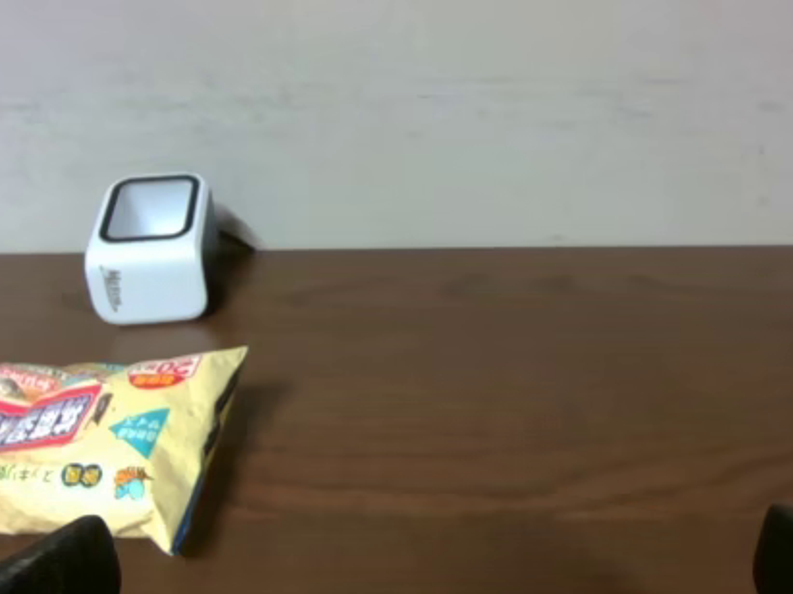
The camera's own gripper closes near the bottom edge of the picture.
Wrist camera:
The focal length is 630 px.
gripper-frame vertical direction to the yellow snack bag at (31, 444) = down
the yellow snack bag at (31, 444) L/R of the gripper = left
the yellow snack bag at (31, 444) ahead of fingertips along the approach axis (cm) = 19
